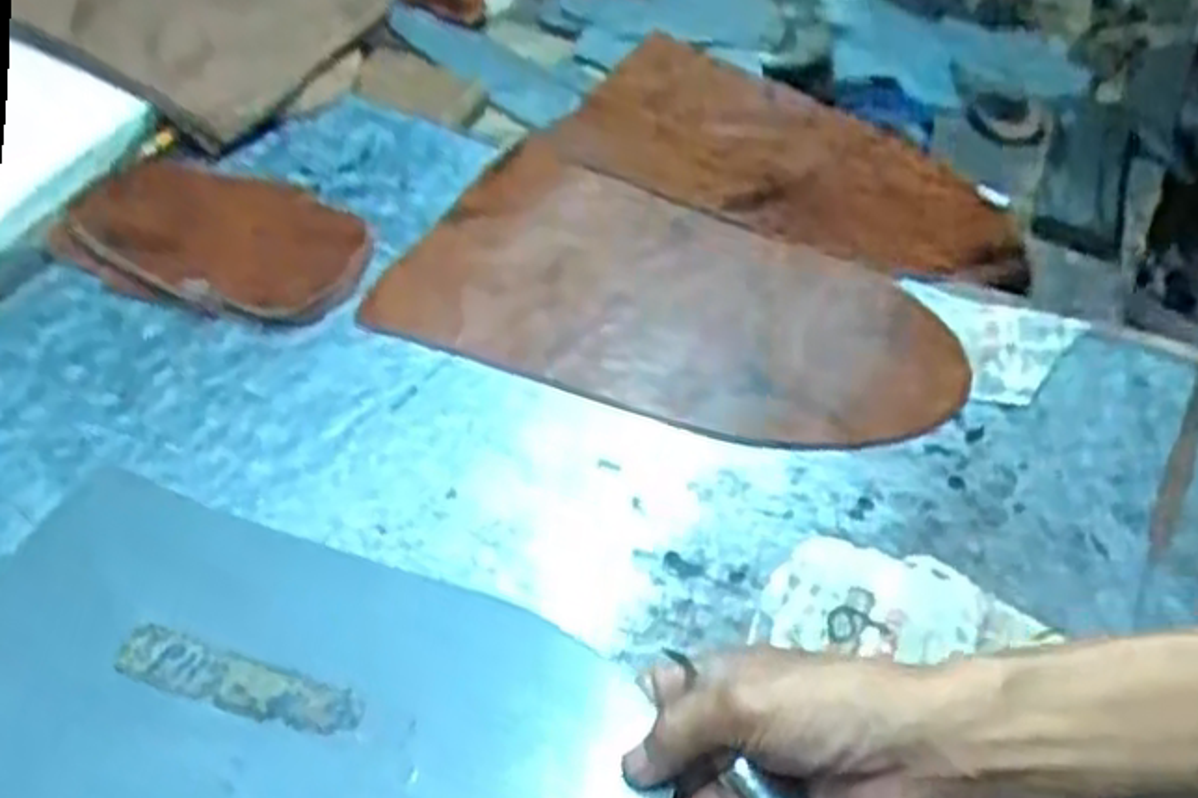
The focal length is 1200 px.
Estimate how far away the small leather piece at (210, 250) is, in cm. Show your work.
Opposite edges: (68, 210), (363, 271)
Real size ≈ 16.5 cm
Size in pixels = √((363 − 68)² + (271 − 210)²) = 301 px
Depth = focal length × real size / size in pixels = 1200 × 16.5 / 301 = 65.8 cm
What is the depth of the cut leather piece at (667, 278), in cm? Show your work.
Opposite edges: (432, 228), (967, 397)
Real size ≈ 30.4 cm
Size in pixels = √((967 − 432)² + (397 − 228)²) = 561 px
Depth = focal length × real size / size in pixels = 1200 × 30.4 / 561 = 65.0 cm
